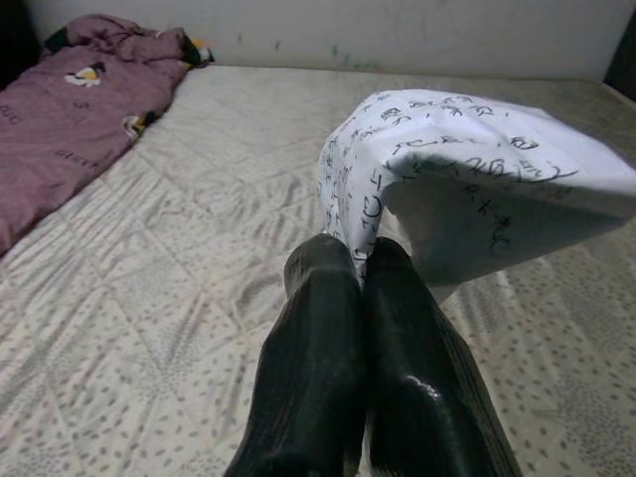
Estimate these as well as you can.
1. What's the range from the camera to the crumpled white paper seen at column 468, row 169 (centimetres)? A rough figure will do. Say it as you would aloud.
seven centimetres
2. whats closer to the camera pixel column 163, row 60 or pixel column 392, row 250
pixel column 392, row 250
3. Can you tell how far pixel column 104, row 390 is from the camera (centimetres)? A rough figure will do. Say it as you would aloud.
forty-two centimetres
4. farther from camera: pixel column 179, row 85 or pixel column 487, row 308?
pixel column 179, row 85
